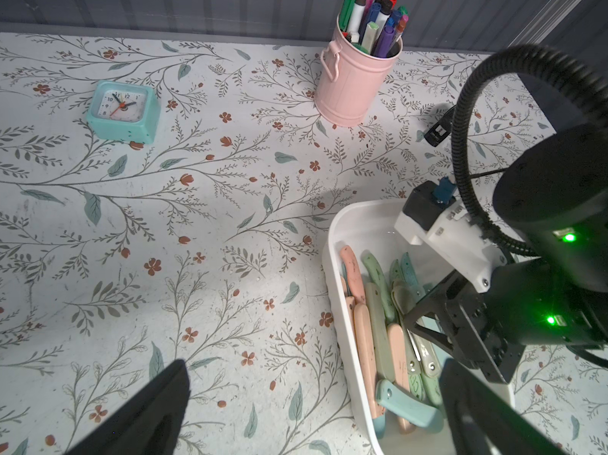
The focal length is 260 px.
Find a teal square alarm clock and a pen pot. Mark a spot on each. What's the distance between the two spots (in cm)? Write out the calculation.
Teal square alarm clock: pixel (124, 113), depth ≈ 30.0 cm
Pen pot: pixel (355, 73), depth ≈ 33.9 cm
Offset in the image plane ≈ 28.6 cm
Depth offset = 33.9 - 30.0 = 3.9 cm
Straight-line distance = √(offset in the image plane² + depth offset²) = √(28.6² + 3.9²) = 28.9 cm
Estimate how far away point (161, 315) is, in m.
0.259
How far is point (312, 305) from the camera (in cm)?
30.1
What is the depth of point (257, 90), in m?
0.398
